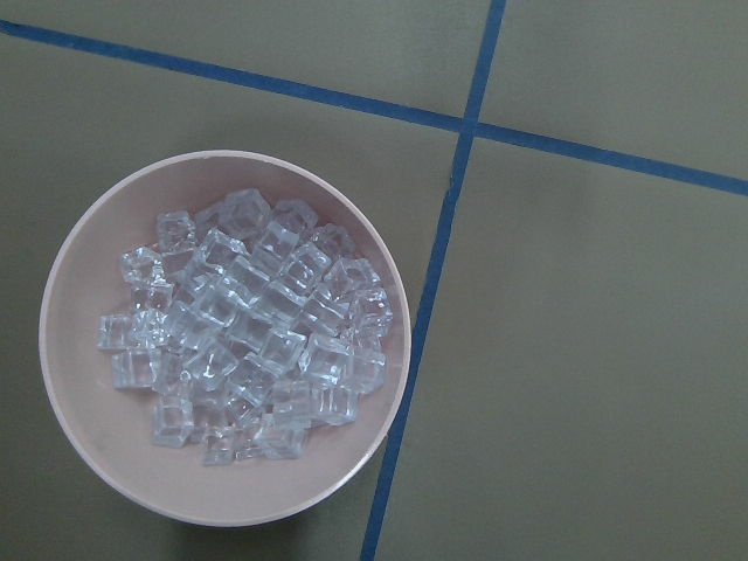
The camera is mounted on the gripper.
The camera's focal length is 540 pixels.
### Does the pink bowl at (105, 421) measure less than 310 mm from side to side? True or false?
true

